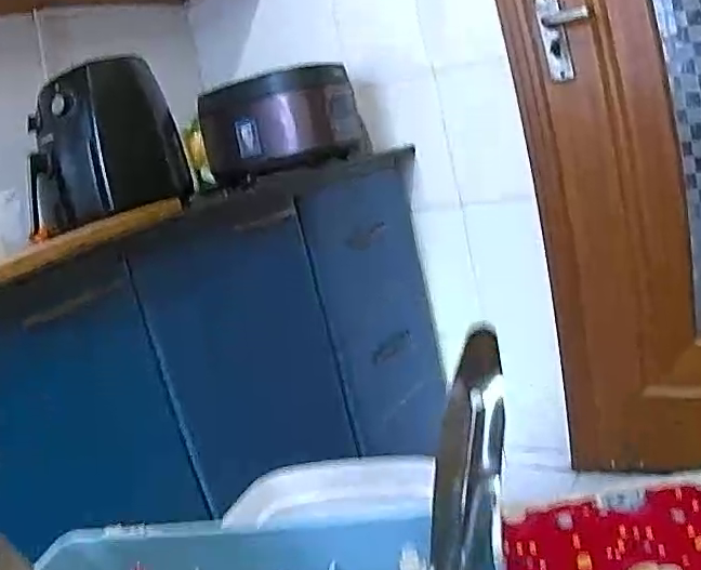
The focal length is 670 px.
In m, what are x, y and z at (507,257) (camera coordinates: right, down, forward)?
(0.335, -0.064, 1.401)

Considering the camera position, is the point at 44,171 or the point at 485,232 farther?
the point at 485,232

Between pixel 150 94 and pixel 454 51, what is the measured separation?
619 millimetres

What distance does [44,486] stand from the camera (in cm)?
68.3

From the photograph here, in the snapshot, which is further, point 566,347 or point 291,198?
point 566,347

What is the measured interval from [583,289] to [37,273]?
102.1cm

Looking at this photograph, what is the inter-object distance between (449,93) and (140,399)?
90.7cm

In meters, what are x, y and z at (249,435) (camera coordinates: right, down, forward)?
(-0.155, 0.225, 0.983)

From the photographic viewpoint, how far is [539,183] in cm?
128.8

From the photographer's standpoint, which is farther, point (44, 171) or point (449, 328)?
point (449, 328)

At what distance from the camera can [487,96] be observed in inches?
51.98

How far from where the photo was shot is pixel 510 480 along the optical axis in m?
1.477

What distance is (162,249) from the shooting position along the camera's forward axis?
2.863 feet

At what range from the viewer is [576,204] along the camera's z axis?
1261 mm

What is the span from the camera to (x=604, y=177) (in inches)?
47.96

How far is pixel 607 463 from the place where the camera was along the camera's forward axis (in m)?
1.380

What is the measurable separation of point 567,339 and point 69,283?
0.999 metres
